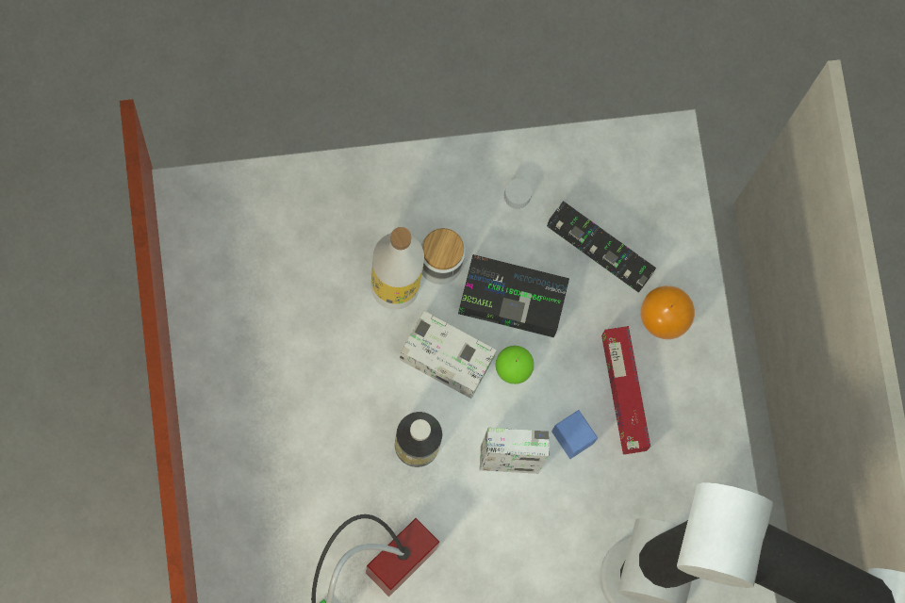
The distance between the lens and the jar located at (442, 255) is 3.34 m.
From the viewpoint of this photo, the block located at (574, 434) is 3.33 m away.
The straight-line distance between the block located at (574, 434) and point (486, 270) is 0.29 m.
Between point (458, 100) and the box located at (514, 450), the nearer to the camera turns out to be the box located at (514, 450).
